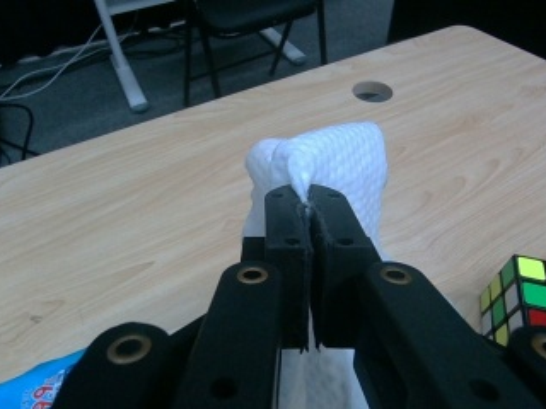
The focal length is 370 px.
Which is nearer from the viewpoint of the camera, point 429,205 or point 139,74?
point 429,205

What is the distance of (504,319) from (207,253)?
0.216 m

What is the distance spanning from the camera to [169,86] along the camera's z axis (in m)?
1.584

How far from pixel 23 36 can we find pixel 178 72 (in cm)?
74.0

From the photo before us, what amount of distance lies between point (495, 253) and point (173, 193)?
0.287 m

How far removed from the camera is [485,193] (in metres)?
0.347

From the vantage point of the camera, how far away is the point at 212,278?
0.293 metres

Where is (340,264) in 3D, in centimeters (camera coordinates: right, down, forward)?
(1.3, 1.2, 7.4)

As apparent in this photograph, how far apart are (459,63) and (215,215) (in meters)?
0.402

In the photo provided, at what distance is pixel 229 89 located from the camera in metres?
1.501

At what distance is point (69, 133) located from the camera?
138.9 centimetres

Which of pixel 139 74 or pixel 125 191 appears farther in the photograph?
pixel 139 74

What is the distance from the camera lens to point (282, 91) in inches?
18.49

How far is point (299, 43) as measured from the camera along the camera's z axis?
175.3cm

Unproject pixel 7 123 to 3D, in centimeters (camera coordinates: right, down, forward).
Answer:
(-105.2, -32.2, 144.4)

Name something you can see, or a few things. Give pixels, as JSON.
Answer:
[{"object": "white tissue", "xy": [333, 161]}]

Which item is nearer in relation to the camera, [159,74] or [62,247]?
[62,247]

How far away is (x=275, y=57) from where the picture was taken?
5.046ft
